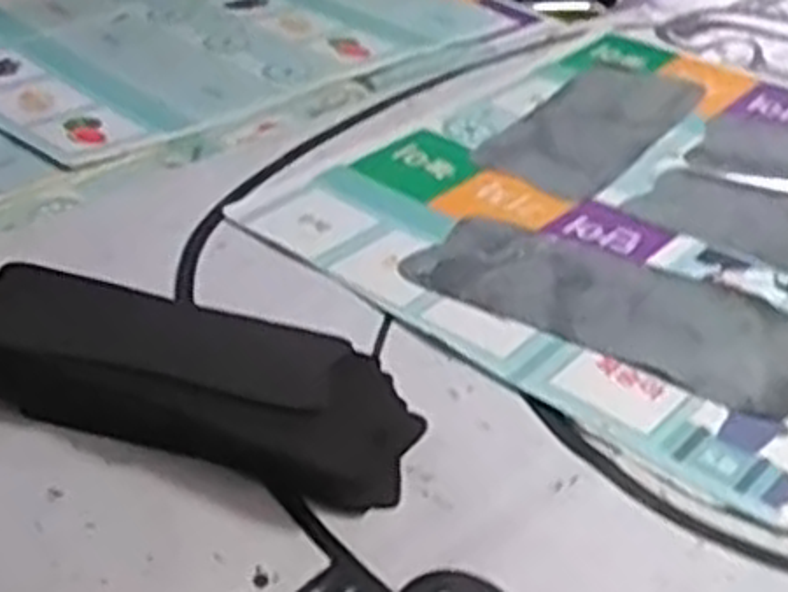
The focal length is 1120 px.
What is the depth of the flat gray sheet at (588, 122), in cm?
85.1
